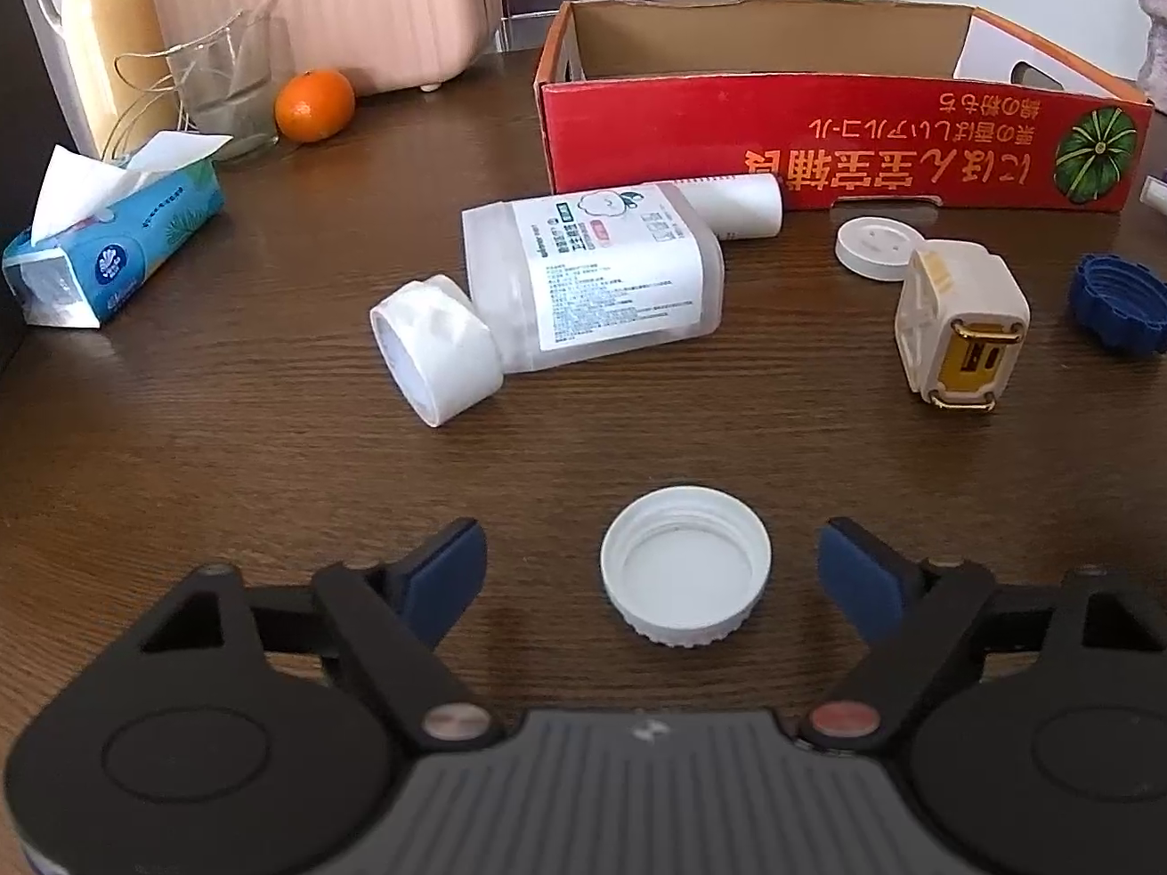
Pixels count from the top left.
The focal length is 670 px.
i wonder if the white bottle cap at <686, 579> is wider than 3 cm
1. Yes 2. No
1. Yes
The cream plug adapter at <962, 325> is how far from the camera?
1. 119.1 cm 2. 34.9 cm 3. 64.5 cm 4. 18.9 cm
4. 18.9 cm
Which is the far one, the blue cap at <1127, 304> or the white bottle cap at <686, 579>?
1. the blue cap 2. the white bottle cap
1. the blue cap
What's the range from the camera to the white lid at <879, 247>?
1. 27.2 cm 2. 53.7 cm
1. 27.2 cm
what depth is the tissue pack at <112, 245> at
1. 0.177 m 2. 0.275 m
2. 0.275 m
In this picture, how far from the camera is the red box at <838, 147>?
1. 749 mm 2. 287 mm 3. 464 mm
2. 287 mm
